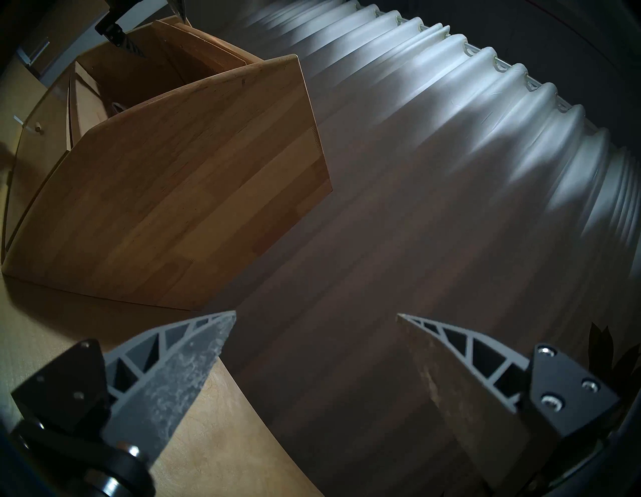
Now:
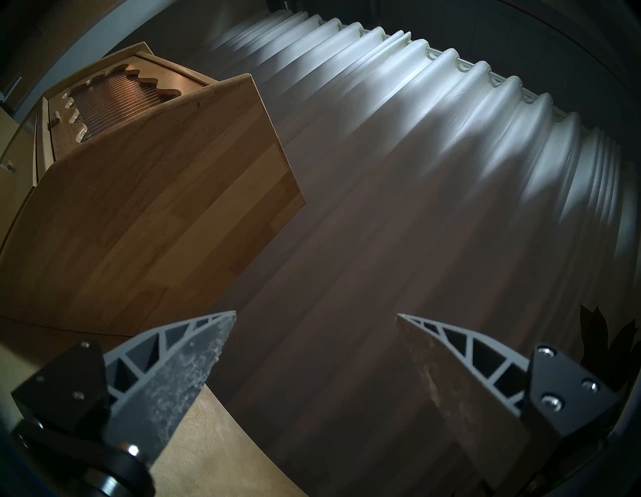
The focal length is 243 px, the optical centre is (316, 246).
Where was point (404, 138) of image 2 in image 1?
[435, 133]
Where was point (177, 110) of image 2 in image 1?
[222, 86]
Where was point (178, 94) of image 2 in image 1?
[222, 70]
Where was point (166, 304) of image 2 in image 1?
[189, 277]
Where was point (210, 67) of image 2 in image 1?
[243, 44]
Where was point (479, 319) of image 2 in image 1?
[490, 324]
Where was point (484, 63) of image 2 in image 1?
[521, 66]
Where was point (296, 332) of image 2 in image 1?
[306, 316]
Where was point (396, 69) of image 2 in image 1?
[432, 61]
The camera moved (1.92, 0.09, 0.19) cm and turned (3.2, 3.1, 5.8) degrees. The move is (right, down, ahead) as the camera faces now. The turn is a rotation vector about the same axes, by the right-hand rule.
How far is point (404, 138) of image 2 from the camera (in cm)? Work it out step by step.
Same point in image 1: (435, 133)
Lens distortion: too large to triangulate
Depth ≈ 122.6 cm
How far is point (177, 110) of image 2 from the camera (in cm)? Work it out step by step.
Same point in image 1: (222, 86)
Lens distortion: too large to triangulate
Depth ≈ 22.1 cm
